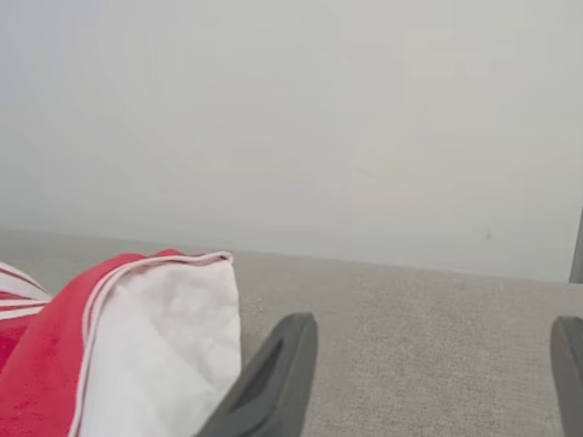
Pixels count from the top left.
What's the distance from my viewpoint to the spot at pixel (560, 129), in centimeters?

58.8

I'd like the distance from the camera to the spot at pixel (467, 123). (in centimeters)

61.2

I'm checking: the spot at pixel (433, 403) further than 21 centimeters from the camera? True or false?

True.

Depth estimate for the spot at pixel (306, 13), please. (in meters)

0.621

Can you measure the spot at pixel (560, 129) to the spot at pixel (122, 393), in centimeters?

52.9

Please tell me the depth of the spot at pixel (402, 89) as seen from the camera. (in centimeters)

61.9

